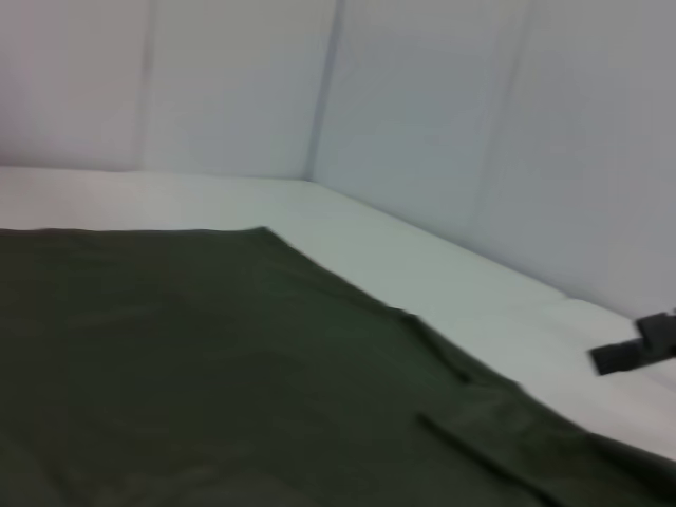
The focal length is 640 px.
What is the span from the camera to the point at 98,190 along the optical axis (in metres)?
0.879

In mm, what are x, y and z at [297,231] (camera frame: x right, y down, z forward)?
(-49, -38, 929)

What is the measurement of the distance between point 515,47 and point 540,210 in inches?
10.02

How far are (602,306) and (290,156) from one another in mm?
635

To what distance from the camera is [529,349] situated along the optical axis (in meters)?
0.699

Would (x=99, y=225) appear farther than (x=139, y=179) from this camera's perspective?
No

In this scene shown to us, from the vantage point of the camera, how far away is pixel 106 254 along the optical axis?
0.667 m

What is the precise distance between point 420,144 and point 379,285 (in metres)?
0.437

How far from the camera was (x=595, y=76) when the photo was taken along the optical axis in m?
0.915

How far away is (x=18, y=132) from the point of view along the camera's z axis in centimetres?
90.1

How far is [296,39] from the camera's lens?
1177 millimetres

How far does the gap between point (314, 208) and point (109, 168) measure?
33.1 centimetres

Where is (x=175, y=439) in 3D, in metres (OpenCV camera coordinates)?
(-0.095, 0.111, 0.396)

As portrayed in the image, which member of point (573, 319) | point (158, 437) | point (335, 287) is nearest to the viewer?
point (158, 437)

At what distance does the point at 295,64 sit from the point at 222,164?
0.763 ft

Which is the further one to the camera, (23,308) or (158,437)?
(23,308)

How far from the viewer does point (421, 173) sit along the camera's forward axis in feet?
3.743

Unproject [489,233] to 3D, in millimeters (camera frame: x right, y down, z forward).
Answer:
(260, -39, 1061)

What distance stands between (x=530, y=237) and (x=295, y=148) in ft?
1.629

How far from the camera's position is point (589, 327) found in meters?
0.822

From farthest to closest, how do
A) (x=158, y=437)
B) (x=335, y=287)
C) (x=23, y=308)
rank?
(x=335, y=287) > (x=23, y=308) > (x=158, y=437)

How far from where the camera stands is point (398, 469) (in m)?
0.418

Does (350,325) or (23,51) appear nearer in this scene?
(350,325)
